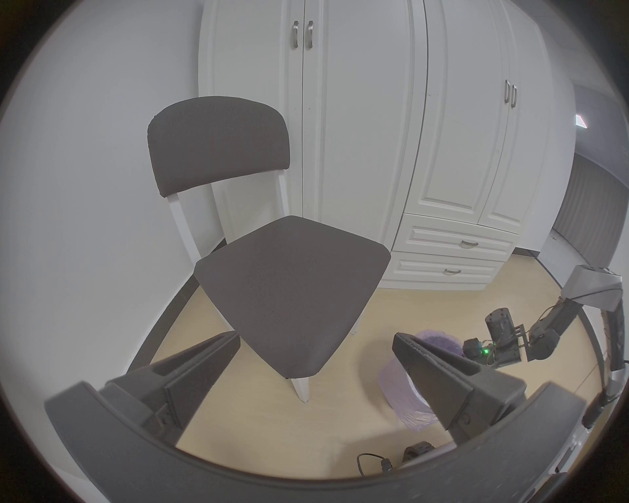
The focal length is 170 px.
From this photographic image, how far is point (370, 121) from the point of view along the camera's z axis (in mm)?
447

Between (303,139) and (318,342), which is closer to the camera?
(318,342)

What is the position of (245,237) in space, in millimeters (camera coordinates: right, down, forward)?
(-190, -39, 456)

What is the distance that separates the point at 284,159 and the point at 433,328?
37.69 inches

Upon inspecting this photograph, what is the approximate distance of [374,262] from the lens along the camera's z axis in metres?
0.383

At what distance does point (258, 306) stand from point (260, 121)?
45.9 centimetres

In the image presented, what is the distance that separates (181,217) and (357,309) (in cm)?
42.2

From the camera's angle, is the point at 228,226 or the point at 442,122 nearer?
the point at 442,122

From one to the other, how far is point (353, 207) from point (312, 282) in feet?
1.369

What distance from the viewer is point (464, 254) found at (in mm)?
677

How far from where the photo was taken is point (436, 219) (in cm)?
60.5

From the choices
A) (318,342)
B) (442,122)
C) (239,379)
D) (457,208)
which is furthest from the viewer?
(457,208)

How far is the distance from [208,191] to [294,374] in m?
1.036

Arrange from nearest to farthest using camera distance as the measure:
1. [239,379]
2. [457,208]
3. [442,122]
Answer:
1. [442,122]
2. [239,379]
3. [457,208]

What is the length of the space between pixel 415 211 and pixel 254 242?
1.982ft

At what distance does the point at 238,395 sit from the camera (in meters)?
0.453

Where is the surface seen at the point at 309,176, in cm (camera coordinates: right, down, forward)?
(-1.5, -27.1, 58.4)

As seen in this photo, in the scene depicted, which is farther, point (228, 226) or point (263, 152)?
point (228, 226)

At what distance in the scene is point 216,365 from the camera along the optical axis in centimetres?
6.6

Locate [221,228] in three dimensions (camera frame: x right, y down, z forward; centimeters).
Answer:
(-61.3, -15.4, 104.2)

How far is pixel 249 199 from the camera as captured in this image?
0.645m

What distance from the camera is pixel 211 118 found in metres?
0.281

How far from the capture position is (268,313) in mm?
264
